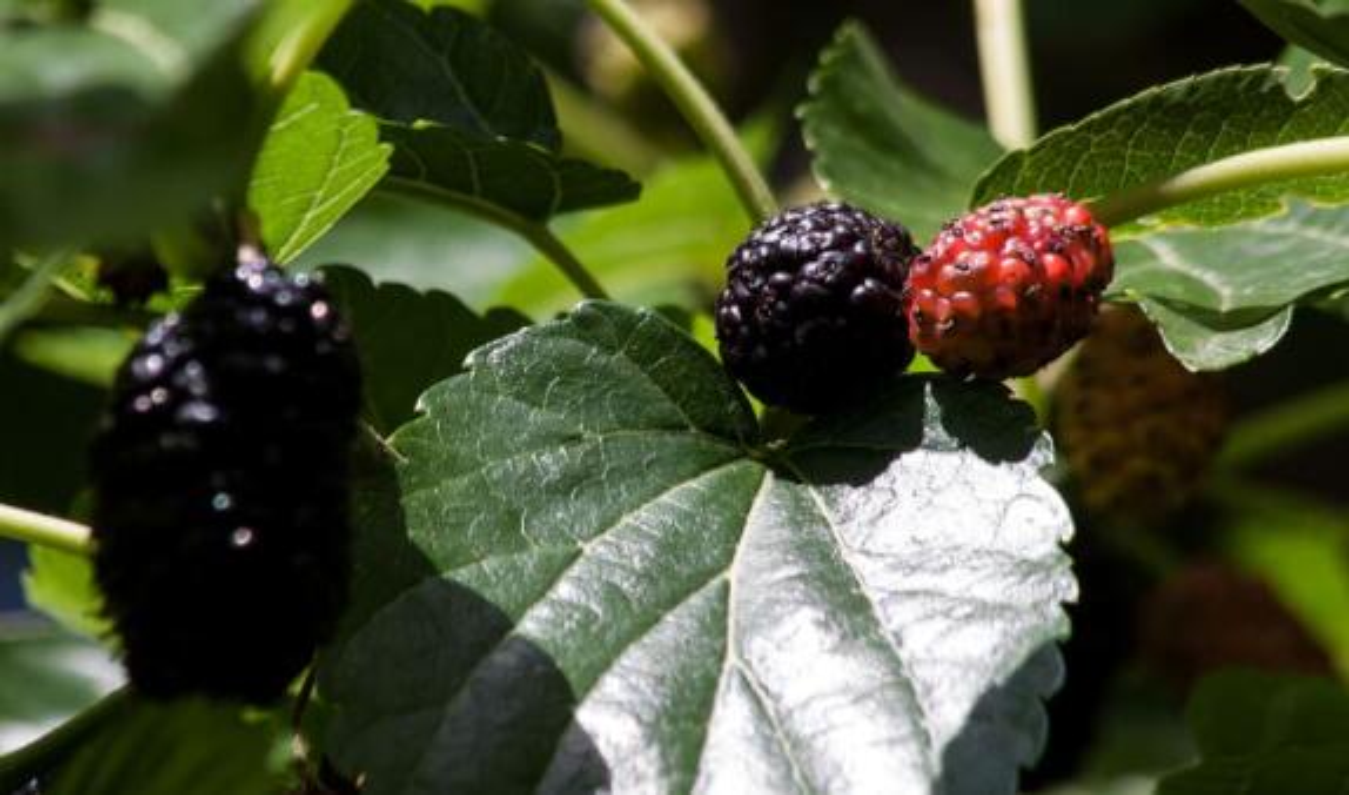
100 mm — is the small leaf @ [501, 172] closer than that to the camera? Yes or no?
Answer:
No
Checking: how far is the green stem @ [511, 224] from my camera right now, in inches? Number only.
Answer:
10.3
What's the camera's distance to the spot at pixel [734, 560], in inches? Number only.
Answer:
8.7
